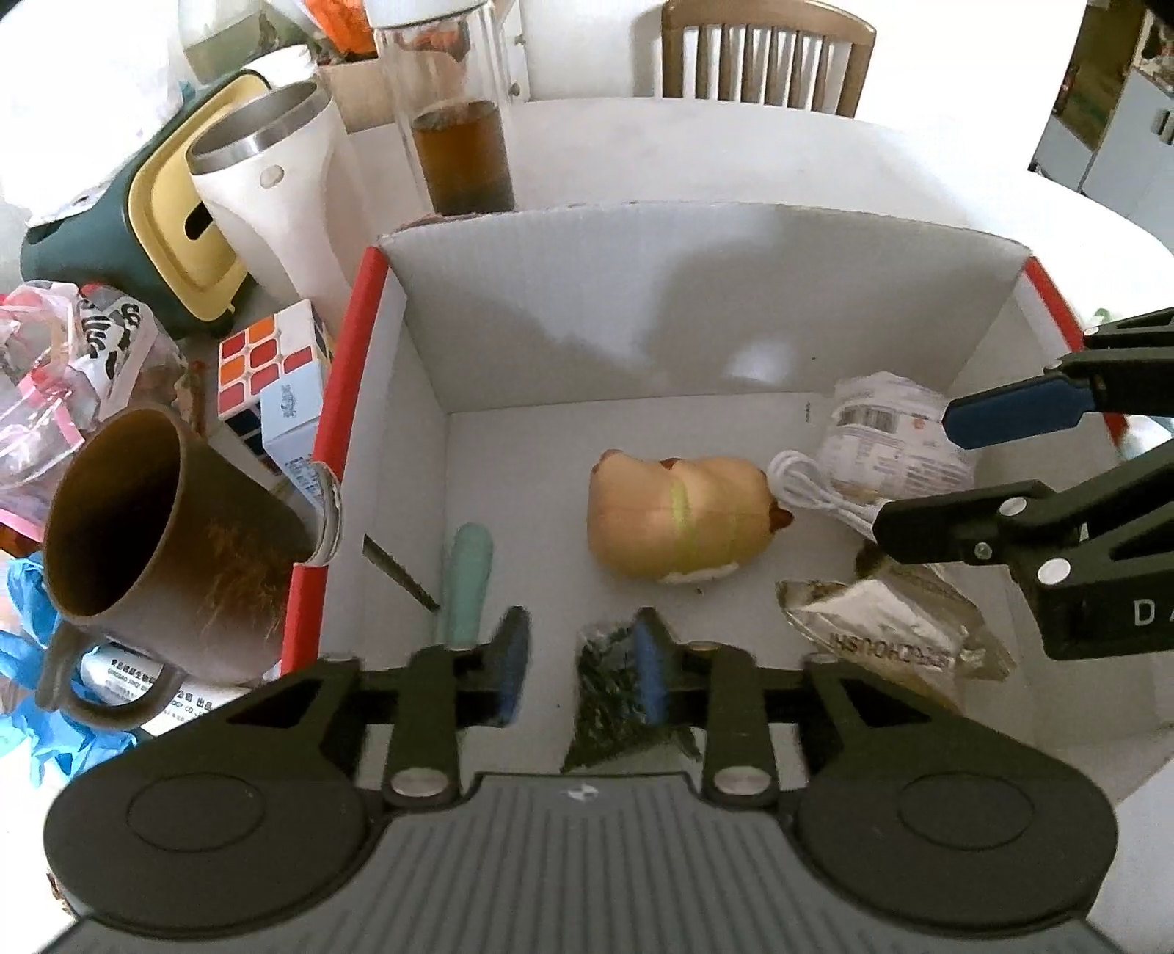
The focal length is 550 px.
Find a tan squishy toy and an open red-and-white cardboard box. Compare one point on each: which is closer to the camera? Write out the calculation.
Tan squishy toy: pixel (683, 518), depth ≈ 18.5 cm
Open red-and-white cardboard box: pixel (661, 309), depth ≈ 21.2 cm
Comparison: 18.5 < 21.2
Closer to the camera: tan squishy toy
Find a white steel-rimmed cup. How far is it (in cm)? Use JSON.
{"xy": [272, 184], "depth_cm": 20.5}
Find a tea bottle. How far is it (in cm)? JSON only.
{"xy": [459, 125], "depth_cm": 24.6}
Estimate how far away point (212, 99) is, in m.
0.221
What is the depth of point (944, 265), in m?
0.182
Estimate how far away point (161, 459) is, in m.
0.174
